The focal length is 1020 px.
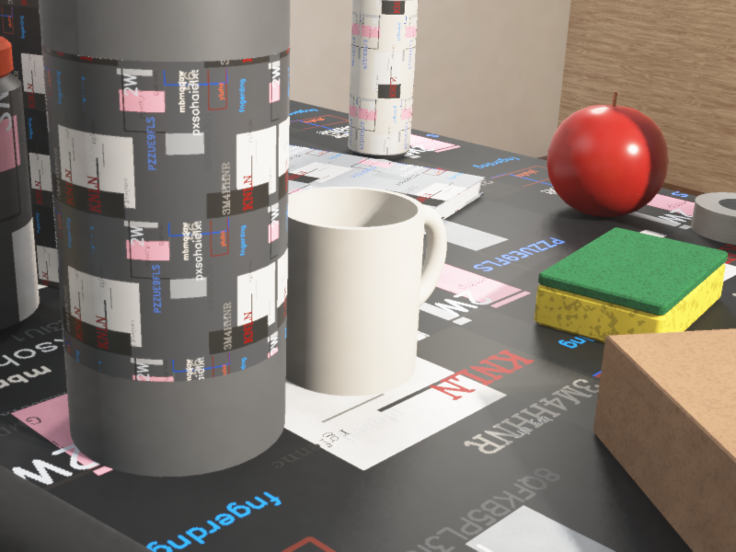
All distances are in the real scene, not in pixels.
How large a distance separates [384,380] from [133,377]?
12.5cm

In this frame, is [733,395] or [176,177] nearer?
[176,177]

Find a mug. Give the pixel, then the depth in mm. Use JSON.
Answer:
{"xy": [357, 287], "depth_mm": 432}

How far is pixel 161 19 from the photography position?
1.063 feet

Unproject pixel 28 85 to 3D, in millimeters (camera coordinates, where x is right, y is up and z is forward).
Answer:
(-173, 97, 518)

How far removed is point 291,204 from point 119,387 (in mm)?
130

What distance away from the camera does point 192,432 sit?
0.38 meters

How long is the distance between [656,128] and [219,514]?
1.493ft

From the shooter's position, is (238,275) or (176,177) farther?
(238,275)

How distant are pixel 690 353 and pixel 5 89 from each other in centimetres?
31.9

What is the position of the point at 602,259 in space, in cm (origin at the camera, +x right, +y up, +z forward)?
(12.6, 0.9, 54.8)

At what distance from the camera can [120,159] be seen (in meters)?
0.34

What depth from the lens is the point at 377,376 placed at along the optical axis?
17.72 inches

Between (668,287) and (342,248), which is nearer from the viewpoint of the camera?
(342,248)

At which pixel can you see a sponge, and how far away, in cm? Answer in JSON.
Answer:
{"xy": [629, 286], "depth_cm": 51.2}

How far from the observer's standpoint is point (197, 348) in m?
0.37

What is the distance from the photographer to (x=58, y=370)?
462 millimetres

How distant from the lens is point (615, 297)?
19.78 inches

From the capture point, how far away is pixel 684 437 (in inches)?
13.90
